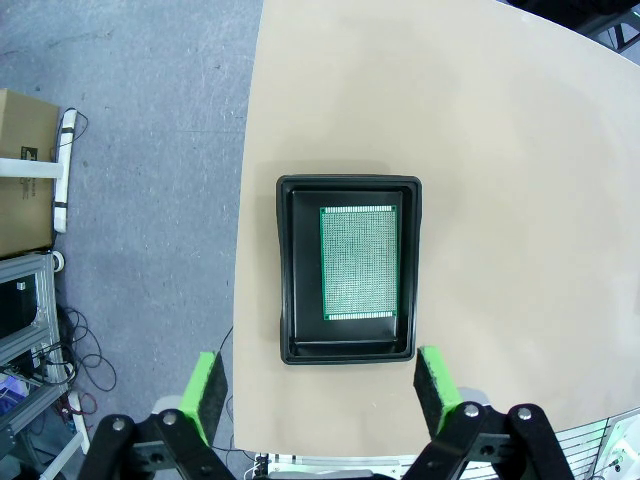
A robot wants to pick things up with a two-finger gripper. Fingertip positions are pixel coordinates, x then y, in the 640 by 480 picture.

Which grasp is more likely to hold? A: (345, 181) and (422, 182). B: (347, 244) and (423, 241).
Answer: B

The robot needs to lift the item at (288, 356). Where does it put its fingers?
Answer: [[351, 269], [421, 268]]

